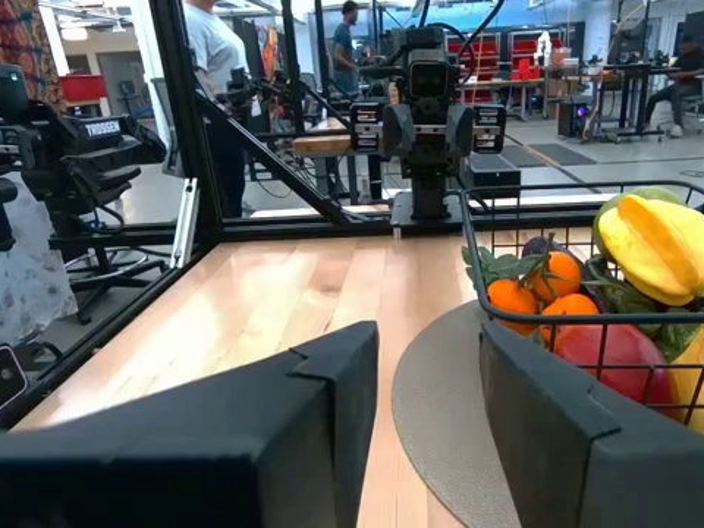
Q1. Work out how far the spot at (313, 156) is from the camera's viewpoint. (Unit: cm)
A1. 177.3 centimeters

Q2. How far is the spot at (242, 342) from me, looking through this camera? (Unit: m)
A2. 0.478 meters

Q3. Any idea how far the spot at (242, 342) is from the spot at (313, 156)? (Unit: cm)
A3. 138.1 centimeters

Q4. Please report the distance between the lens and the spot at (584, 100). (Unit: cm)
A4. 408.3 centimeters

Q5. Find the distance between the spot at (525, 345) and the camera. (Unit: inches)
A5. 3.4 inches

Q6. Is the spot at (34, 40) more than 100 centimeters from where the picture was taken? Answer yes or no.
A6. yes

